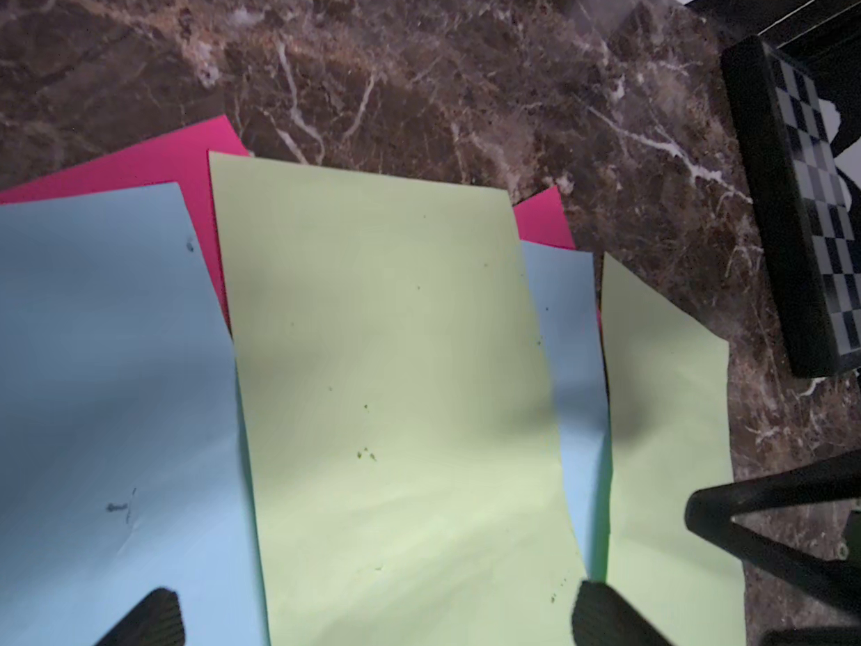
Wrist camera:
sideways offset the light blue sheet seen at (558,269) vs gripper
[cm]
Right: 10.0 cm
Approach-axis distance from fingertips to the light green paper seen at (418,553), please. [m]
Approximately 0.061 m
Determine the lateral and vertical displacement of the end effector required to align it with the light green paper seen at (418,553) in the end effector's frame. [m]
Right: 0.017 m, down: 0.059 m
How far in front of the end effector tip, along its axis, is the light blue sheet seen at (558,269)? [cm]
Approximately 17.8 cm
